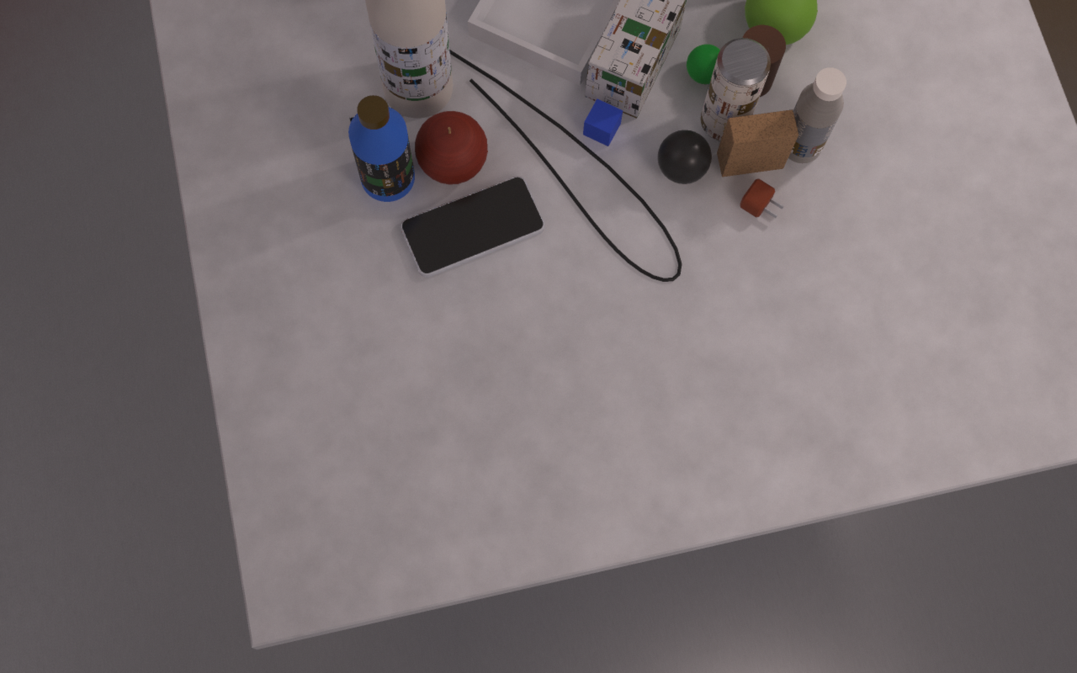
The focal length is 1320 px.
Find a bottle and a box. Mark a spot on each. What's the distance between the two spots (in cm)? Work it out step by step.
Bottle: at (381, 150), depth ~ 129.0 cm
Box: at (633, 52), depth ~ 137.0 cm
Difference across the image ~ 27.6 cm
Depth difference = 137.0 - 129.0 = 8.0 cm
Distance = sqrt(difference across the image**2 + depth difference**2) = sqrt(27.6**2 + 8.0**2) = 28.7 cm
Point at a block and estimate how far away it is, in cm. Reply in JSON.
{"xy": [602, 122], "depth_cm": 139.8}
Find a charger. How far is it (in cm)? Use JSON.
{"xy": [759, 198], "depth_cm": 137.9}
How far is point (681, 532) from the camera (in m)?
1.299
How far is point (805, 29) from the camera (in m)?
1.420
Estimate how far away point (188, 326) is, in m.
2.279
